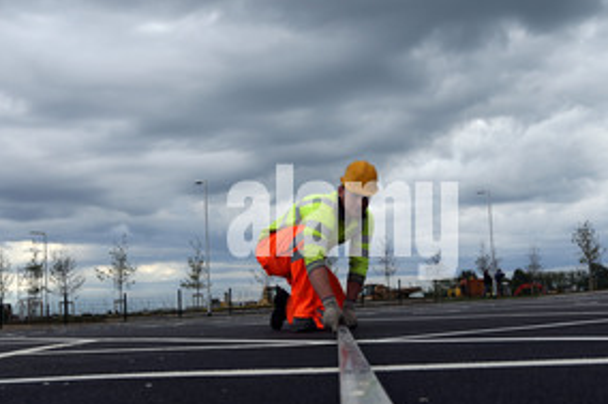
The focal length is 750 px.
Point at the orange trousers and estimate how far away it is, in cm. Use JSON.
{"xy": [294, 274], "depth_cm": 481.3}
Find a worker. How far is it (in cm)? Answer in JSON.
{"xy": [313, 249], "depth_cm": 425.8}
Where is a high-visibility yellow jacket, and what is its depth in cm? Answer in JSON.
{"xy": [328, 231], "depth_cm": 445.0}
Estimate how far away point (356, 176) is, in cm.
444.5
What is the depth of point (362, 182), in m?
4.439
